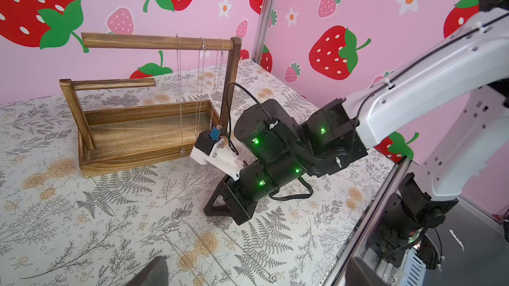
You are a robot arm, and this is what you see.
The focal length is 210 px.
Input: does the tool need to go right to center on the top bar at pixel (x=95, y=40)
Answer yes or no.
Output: no
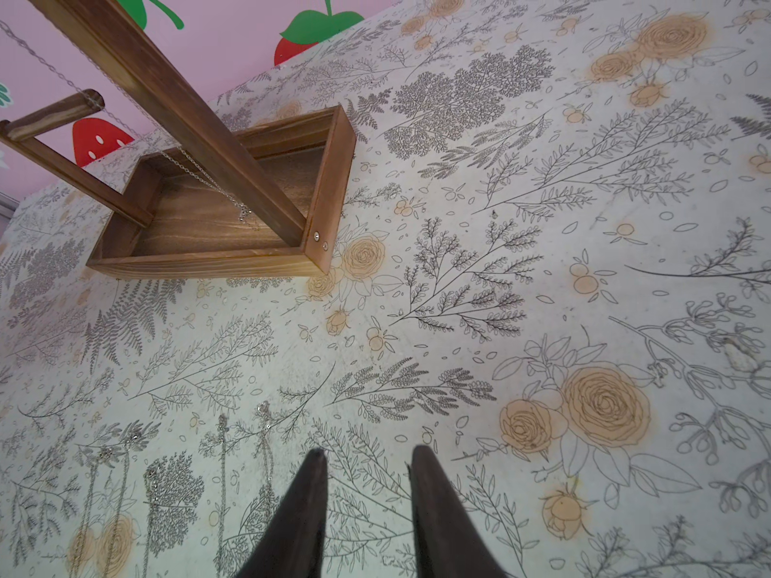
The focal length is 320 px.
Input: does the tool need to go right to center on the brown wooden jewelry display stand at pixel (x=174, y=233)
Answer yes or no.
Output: no
